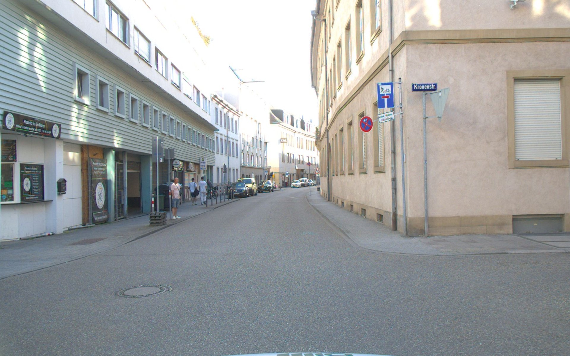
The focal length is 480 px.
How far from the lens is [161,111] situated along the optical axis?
90.2ft

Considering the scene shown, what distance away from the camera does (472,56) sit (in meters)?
12.3

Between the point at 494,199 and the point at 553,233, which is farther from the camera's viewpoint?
the point at 494,199

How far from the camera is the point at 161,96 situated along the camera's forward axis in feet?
91.1

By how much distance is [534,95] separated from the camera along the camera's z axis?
41.1 feet

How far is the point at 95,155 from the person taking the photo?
1916 cm

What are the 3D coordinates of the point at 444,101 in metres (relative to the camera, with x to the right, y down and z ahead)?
(3.66, -1.65, 11.30)

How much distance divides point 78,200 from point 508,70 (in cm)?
1495

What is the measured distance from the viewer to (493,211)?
12.3m

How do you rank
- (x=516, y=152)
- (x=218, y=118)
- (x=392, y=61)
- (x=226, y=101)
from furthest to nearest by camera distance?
(x=226, y=101)
(x=218, y=118)
(x=392, y=61)
(x=516, y=152)

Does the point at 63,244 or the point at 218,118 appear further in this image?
the point at 218,118

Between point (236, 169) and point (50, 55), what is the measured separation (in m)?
45.8

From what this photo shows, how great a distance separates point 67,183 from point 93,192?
76.8 inches

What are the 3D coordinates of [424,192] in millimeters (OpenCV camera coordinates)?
(3451, 433, 12242)

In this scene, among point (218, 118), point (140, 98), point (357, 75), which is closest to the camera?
point (357, 75)

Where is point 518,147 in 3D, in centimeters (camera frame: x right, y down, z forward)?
(598, -68, 1251)

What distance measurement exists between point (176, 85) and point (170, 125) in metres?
4.87

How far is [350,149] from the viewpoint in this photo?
869 inches

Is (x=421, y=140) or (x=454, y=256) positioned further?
(x=421, y=140)

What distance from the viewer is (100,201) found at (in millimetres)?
19140

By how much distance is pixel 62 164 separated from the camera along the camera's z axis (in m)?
15.6

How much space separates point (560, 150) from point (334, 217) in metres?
8.51

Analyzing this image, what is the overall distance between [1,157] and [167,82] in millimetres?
18576
